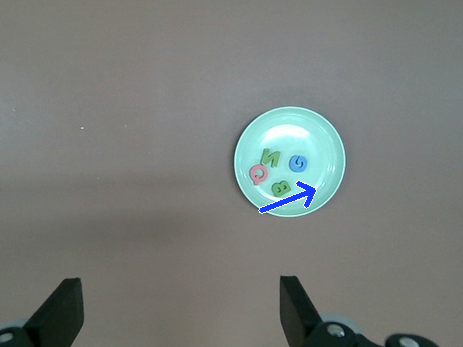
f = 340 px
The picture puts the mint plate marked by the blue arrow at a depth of 61.6 centimeters.
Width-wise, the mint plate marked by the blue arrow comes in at 20.0 centimeters.
